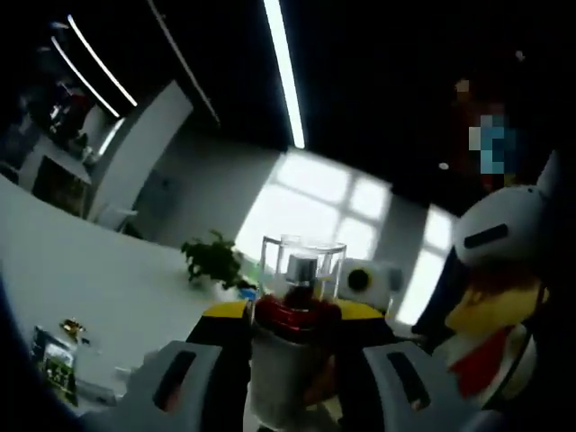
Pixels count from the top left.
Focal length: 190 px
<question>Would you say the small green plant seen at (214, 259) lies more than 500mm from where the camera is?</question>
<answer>Yes</answer>
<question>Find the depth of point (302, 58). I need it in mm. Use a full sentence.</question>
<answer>Point (302, 58) appears at a camera distance of 1502mm.</answer>
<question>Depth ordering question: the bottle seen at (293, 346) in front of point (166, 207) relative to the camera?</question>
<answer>Yes</answer>
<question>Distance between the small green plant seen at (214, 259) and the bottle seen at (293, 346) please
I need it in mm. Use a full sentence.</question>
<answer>From the small green plant seen at (214, 259) to the bottle seen at (293, 346) it is 970mm.</answer>
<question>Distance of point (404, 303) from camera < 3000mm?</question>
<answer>Yes</answer>
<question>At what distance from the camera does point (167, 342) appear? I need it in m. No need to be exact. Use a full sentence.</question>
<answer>In camera coordinates, point (167, 342) has a depth of 0.37m.</answer>
